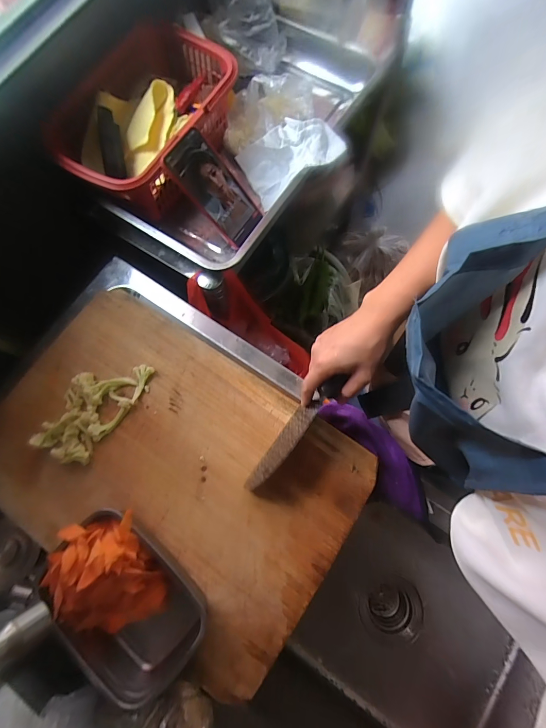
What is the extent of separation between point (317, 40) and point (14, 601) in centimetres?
94.0

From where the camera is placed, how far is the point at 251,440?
0.44 metres

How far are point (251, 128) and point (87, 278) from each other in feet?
1.22

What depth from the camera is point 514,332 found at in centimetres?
20.2

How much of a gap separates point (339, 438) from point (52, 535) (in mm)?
389

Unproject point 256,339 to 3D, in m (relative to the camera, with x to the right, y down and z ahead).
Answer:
(-0.034, -0.050, 0.679)

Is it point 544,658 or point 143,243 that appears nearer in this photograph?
point 544,658

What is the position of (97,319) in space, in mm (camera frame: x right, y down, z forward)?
(-257, -65, 489)

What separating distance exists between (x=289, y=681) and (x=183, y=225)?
760mm

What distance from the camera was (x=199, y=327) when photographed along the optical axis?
0.51m

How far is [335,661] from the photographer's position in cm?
56.2

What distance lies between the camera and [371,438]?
0.46 metres

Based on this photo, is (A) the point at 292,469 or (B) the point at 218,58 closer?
(A) the point at 292,469

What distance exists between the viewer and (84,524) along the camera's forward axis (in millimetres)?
378

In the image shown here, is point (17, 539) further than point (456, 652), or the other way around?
point (456, 652)

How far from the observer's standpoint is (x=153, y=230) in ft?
1.61

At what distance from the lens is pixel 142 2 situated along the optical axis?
44.1cm

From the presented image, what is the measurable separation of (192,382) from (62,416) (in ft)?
0.58

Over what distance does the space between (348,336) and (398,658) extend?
0.59m

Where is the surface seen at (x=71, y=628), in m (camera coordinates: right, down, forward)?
(-0.219, 0.289, 0.363)

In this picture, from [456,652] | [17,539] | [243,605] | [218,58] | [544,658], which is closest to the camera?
[544,658]

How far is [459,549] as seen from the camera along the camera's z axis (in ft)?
0.83

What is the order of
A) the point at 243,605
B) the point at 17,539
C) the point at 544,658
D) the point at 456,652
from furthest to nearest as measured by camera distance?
the point at 456,652, the point at 17,539, the point at 243,605, the point at 544,658
